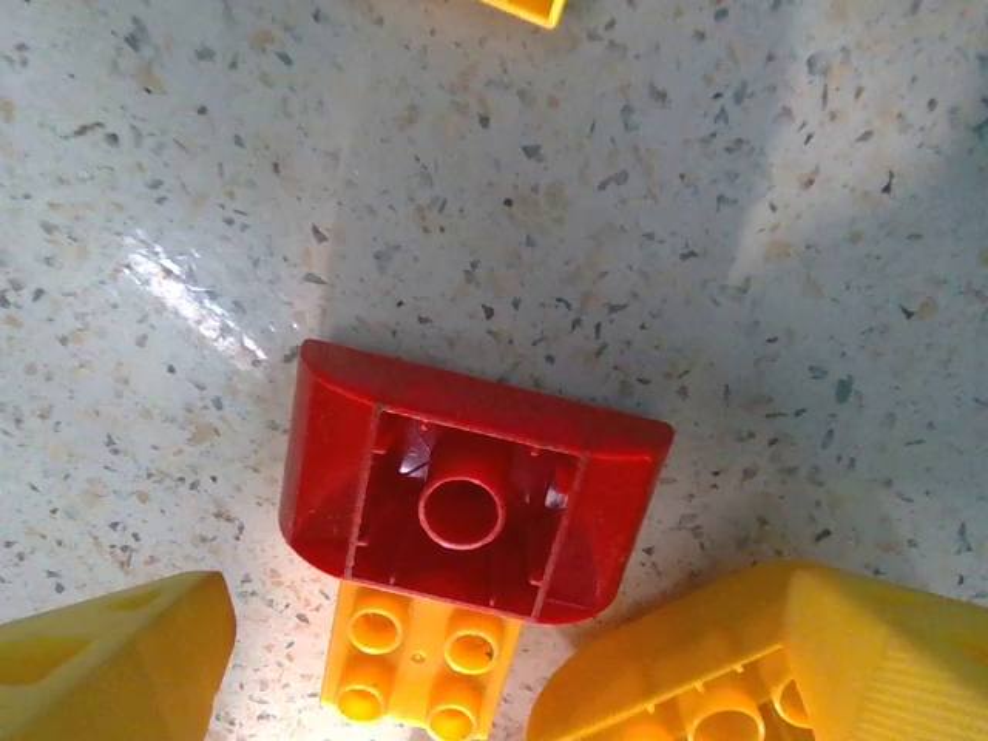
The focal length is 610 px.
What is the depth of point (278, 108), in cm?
9.5
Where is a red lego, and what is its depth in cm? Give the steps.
Pixel: (440, 485)
Endpoints: (288, 449), (637, 532)
Size in pixels = √((637 - 288)² + (532 - 449)²) = 359 px
Real size ≈ 5.7 cm
Distance from the camera = focal length · real size / size in pixels = 610 · 5.7 / 359 = 9.7 cm
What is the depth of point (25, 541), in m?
0.122
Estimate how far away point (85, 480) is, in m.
0.117
